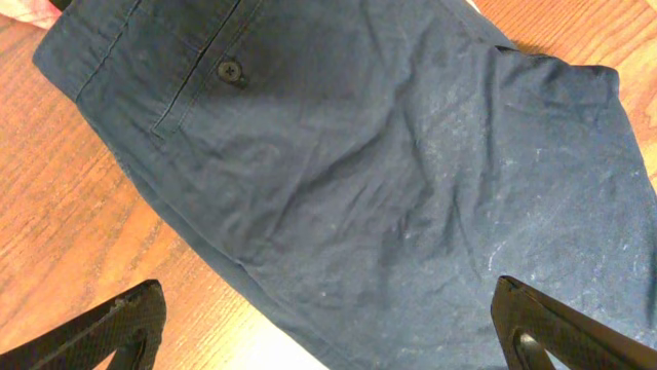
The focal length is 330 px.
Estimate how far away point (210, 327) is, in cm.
25.9
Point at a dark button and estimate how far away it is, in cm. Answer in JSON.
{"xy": [229, 67], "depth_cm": 23.6}
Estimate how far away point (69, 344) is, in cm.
6.2
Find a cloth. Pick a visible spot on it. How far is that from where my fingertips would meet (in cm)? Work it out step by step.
Where the fingertips would meet: pixel (324, 306), depth ~ 9.5 cm
Cloth: pixel (382, 162), depth ~ 24.8 cm
Ahead = object depth - fingertip depth = 24.8 - 9.5 = 15.3 cm
Right of the fingertips ~ 4.2 cm
Down from the fingertips ~ -5.0 cm
Distance = sqrt(ahead**2 + right**2 + down**2) = sqrt(15.3**2 + 4.2**2 + (-5.0)**2) = 16.6 cm
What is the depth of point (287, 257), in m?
0.248
